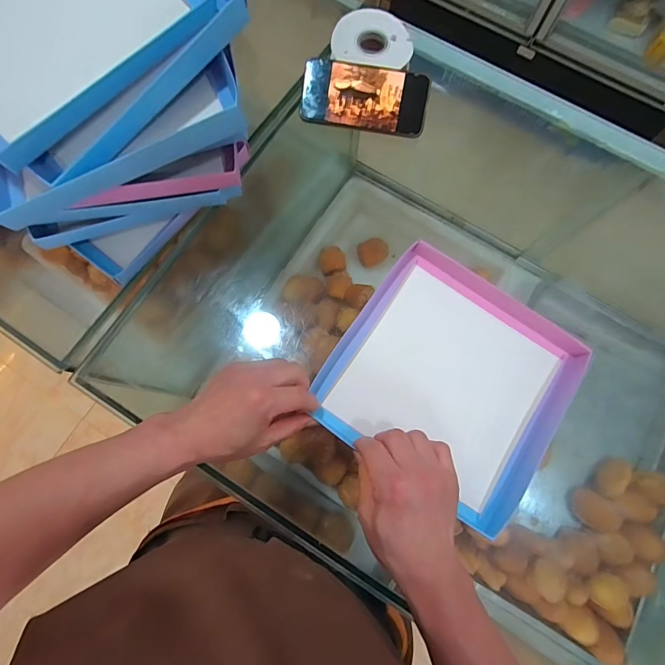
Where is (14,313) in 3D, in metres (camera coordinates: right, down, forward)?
(-0.660, -0.040, 0.769)

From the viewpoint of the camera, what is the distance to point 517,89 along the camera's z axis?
51.6 cm

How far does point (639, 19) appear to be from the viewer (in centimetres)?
128.7

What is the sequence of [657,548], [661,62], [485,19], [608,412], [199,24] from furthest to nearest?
[485,19]
[661,62]
[608,412]
[657,548]
[199,24]

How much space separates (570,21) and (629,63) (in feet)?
0.843

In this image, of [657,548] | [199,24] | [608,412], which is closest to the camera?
[199,24]

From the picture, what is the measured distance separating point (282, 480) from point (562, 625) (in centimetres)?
52.6

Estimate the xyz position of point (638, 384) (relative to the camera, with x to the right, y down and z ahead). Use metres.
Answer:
(0.621, 0.105, 0.756)

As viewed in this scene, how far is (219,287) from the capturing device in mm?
744

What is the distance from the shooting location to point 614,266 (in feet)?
3.730

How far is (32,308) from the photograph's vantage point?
77.5cm

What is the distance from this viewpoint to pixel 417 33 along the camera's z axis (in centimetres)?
50.2

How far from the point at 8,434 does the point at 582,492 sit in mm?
1826

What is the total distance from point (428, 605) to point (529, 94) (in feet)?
2.025

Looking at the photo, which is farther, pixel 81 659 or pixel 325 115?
pixel 325 115

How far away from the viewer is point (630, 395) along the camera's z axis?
2.487ft

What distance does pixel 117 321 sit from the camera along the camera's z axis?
0.430 metres

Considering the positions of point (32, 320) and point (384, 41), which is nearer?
point (384, 41)

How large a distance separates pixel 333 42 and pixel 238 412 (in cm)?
49.2

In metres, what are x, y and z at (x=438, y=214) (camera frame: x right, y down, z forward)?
(0.241, -0.269, 0.846)

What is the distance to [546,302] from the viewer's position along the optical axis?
761 mm

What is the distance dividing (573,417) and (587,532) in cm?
21.1

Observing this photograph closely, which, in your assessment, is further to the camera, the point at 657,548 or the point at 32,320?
the point at 32,320
